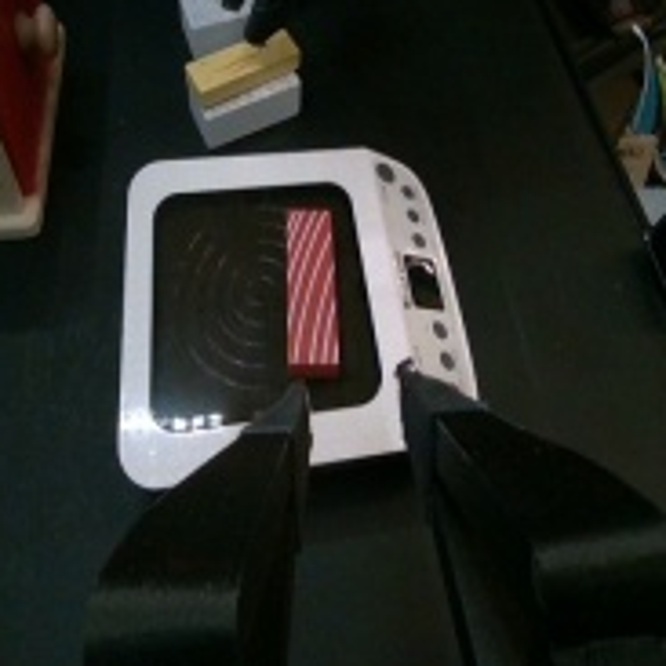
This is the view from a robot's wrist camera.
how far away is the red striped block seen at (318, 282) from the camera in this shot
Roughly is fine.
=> 0.30 metres
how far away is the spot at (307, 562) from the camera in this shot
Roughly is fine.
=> 0.27 metres
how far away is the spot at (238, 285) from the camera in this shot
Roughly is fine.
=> 0.30 metres
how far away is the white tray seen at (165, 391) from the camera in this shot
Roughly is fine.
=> 0.27 metres
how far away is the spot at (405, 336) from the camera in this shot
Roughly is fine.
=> 0.29 metres
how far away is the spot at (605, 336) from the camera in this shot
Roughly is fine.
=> 0.34 metres
